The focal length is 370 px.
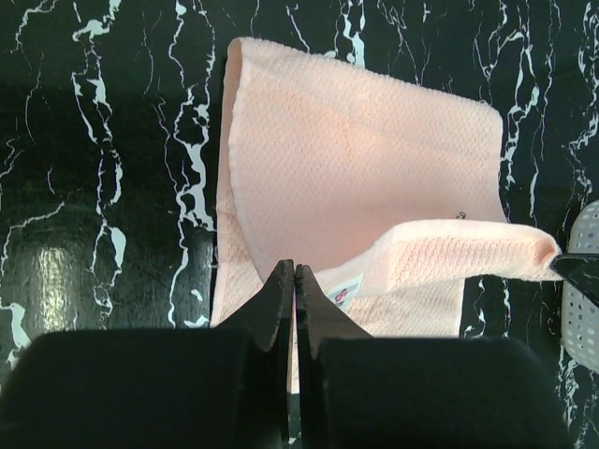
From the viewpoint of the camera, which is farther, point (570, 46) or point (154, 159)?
point (570, 46)

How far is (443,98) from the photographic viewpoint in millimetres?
326

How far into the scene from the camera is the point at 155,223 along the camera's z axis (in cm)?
25.2

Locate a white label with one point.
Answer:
(345, 295)

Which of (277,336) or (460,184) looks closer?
(277,336)

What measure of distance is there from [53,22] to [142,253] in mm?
153

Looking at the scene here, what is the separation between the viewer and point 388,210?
0.302 m

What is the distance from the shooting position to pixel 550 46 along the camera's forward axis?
39.1cm

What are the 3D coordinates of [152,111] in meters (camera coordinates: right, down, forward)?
(-0.101, -0.079, 0.246)

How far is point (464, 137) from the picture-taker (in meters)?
0.336

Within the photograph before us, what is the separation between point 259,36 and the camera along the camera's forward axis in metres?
0.271

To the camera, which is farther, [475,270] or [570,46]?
[570,46]

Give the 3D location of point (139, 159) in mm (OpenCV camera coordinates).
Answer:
(-109, -46, 245)

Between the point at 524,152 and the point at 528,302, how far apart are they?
16.5cm

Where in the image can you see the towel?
[356, 159]

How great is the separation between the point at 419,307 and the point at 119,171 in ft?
0.908

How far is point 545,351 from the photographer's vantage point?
1.379ft

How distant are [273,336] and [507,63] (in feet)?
1.350

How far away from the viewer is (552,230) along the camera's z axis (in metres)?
0.411
